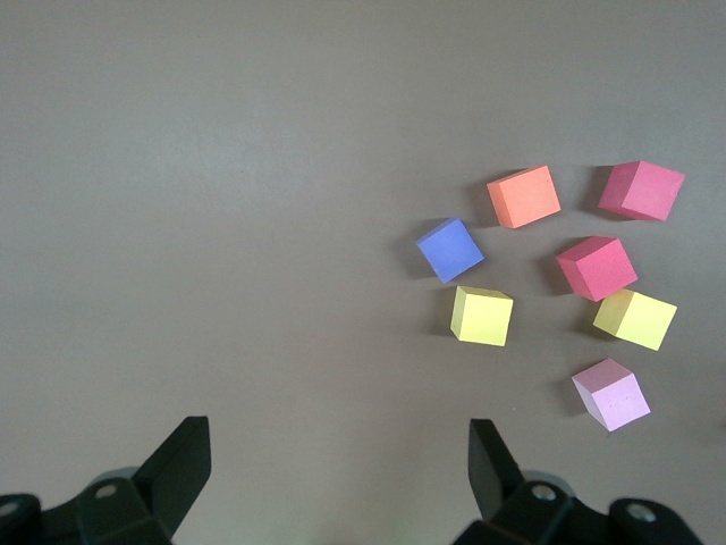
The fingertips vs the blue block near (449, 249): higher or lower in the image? lower
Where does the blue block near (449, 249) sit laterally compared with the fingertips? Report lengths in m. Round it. right 0.11 meters
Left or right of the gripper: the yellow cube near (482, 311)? right
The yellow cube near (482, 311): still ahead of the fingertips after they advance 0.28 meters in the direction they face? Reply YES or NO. YES
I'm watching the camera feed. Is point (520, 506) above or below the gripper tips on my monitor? below
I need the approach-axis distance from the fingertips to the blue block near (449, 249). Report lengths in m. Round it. about 0.39 meters
